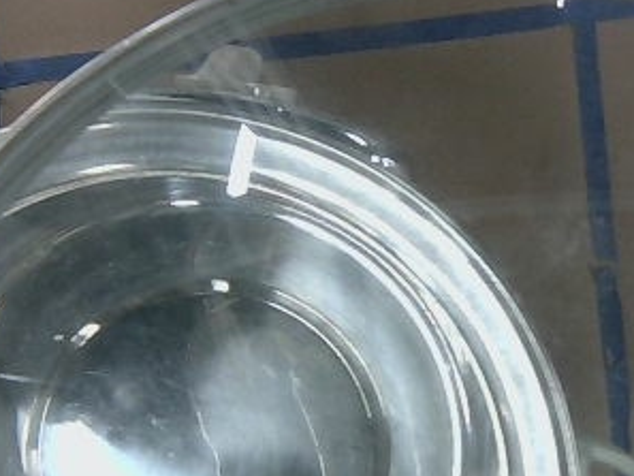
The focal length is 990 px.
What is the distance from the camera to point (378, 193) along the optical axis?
0.846 ft

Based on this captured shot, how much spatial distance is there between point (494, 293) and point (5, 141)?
0.129m

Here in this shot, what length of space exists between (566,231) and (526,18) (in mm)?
89

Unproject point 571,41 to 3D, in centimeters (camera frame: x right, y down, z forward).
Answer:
(10.4, -8.1, 40.1)

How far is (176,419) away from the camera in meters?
0.289

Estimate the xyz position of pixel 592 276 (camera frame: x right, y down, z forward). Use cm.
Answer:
(11.5, 1.6, 40.3)

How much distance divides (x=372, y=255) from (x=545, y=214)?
157mm

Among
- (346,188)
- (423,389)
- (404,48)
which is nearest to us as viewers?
(346,188)

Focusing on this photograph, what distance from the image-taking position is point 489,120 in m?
0.405

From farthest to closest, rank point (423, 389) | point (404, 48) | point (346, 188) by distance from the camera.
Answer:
point (404, 48) → point (423, 389) → point (346, 188)

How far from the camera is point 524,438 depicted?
277 millimetres

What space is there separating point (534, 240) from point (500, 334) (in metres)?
0.142

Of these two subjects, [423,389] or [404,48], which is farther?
[404,48]

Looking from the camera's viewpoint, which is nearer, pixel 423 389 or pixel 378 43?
pixel 423 389

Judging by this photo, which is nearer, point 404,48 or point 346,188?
point 346,188

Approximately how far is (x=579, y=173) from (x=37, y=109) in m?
0.256

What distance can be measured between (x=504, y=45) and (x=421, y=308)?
0.170m

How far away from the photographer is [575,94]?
402mm

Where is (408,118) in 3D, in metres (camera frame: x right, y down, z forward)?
(0.038, -0.049, 0.408)

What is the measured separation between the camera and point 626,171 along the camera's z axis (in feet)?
1.318

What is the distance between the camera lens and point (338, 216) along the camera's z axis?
0.870 ft

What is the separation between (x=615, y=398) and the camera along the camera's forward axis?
1.323ft

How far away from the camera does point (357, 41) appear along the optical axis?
40.8cm
